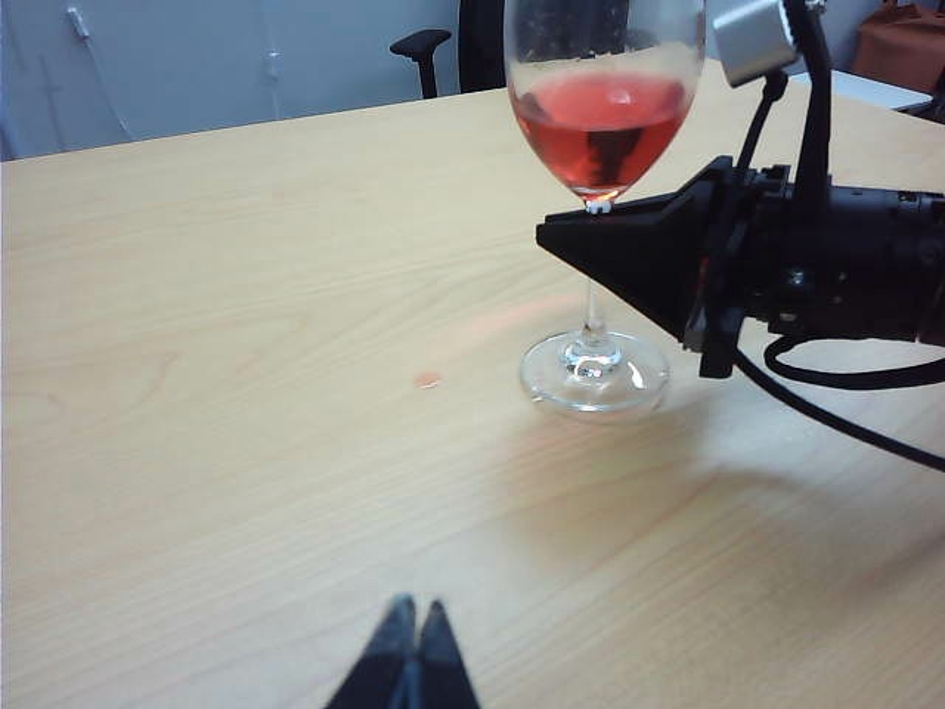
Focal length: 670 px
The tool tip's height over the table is 126 millimetres.
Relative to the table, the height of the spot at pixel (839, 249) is 103 millimetres.
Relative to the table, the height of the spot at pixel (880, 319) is 79 millimetres.
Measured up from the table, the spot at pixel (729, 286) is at 84 millimetres.
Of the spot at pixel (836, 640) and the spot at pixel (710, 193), the spot at pixel (710, 193) is higher.
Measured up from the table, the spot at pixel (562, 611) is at 0 millimetres.
